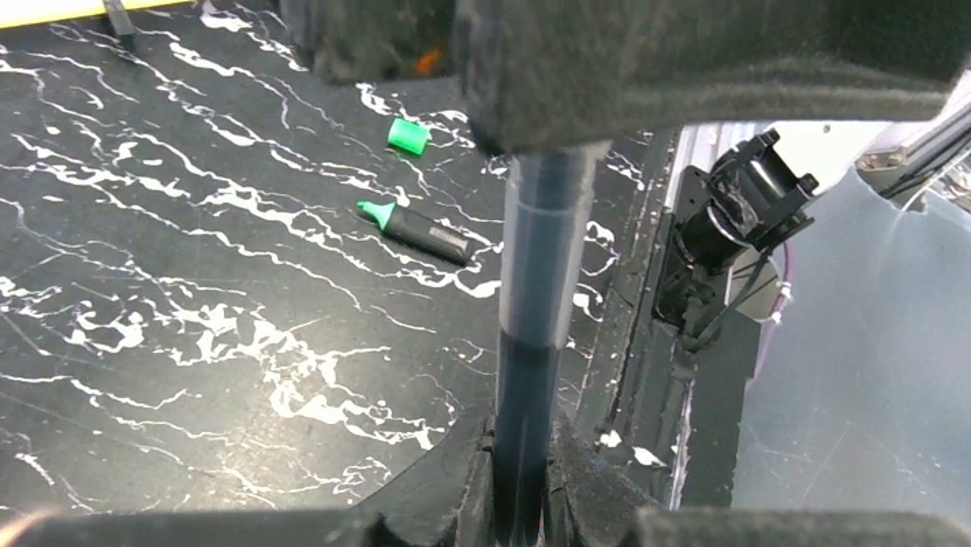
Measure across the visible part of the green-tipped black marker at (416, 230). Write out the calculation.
True size ≈ 10.0 cm
Edges: (358, 204), (471, 255)
Apparent size = √((471 - 358)² + (255 - 204)²) = 124 px
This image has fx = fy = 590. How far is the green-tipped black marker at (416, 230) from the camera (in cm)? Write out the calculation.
Depth = focal length · true size / apparent size = 590 · 10.0 / 124 = 47.6 cm
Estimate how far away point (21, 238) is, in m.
0.391
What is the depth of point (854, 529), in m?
0.034
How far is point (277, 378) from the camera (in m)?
0.412
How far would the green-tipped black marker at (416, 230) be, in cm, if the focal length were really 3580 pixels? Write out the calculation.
Depth = focal length · true size / apparent size = 3580 · 10.0 / 124 = 288.7 cm
